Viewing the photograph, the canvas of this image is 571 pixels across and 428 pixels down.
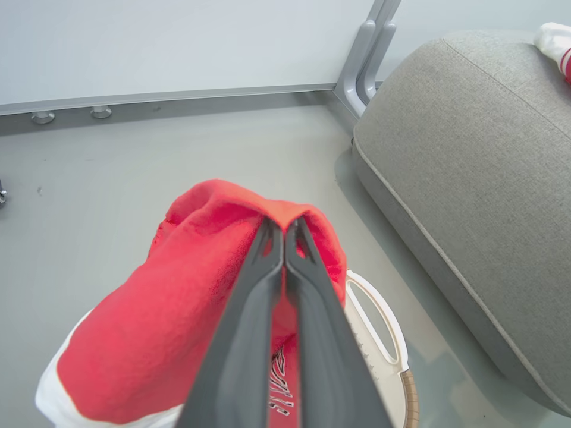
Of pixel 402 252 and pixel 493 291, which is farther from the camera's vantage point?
pixel 402 252

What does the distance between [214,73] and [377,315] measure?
54.4 centimetres

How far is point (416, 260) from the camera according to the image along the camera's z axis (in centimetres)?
58.1

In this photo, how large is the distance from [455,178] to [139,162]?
52.9 centimetres

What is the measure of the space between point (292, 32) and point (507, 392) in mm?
752

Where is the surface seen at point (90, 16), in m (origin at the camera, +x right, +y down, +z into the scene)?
(-0.286, -0.291, 0.393)

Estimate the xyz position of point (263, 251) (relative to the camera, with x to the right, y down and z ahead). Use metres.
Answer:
(-0.006, 0.011, 0.085)

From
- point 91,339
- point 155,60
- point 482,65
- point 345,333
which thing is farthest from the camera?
point 155,60

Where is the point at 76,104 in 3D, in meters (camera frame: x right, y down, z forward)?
(-0.371, -0.194, 0.487)

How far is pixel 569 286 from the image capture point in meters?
0.323

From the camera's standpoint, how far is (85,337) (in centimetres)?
11.5

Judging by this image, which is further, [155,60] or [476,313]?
[155,60]

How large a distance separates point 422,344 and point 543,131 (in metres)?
0.355

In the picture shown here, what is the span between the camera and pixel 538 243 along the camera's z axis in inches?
13.33

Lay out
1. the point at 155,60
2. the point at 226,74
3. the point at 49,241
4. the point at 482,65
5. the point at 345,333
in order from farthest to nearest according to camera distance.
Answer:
the point at 226,74 > the point at 155,60 > the point at 49,241 > the point at 482,65 > the point at 345,333

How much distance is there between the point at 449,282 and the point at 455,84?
0.971ft

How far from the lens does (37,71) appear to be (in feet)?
1.367

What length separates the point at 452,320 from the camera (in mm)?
526

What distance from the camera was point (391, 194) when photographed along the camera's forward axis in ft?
1.652

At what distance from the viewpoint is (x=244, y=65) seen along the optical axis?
582 mm

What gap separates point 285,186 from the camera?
0.597 metres

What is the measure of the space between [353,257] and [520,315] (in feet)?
0.815

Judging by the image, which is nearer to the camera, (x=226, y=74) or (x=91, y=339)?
(x=91, y=339)
